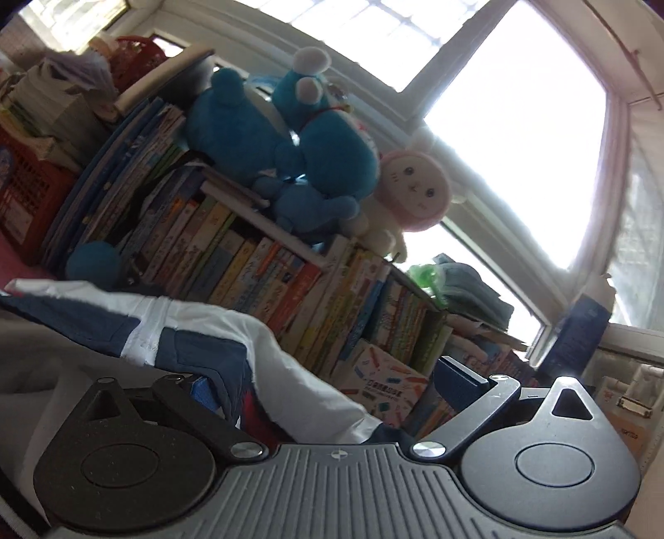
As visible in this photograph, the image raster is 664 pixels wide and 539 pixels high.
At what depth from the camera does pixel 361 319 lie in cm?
47.1

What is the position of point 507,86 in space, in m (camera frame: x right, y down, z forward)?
(0.483, -0.568, 0.660)

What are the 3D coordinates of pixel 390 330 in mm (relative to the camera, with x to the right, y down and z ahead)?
(81, 75, 488)

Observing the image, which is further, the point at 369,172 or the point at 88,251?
the point at 369,172

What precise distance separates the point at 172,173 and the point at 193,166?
0.099 feet

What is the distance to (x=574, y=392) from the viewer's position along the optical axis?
0.069m

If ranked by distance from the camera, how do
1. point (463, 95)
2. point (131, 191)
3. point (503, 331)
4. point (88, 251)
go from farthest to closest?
point (463, 95)
point (503, 331)
point (131, 191)
point (88, 251)

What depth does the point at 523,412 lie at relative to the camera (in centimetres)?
7.5

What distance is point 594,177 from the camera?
0.746m

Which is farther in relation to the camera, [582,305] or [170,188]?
[582,305]

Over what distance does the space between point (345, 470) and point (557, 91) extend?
1.208 m

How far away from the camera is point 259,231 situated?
15.83 inches

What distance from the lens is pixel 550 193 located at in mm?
707

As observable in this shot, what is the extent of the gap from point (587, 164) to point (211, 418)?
1.193 meters

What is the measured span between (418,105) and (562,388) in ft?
2.146

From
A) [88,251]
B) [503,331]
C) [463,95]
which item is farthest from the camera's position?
[463,95]

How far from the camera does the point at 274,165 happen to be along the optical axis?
1.322 feet

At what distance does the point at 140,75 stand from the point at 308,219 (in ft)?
1.166

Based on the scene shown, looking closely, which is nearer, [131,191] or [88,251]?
[88,251]

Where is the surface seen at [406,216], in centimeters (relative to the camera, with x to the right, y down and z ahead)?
(11.6, -11.6, 52.2)

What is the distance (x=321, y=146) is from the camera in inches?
15.89

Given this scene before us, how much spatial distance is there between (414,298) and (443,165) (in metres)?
0.305

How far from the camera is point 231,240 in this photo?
0.399m
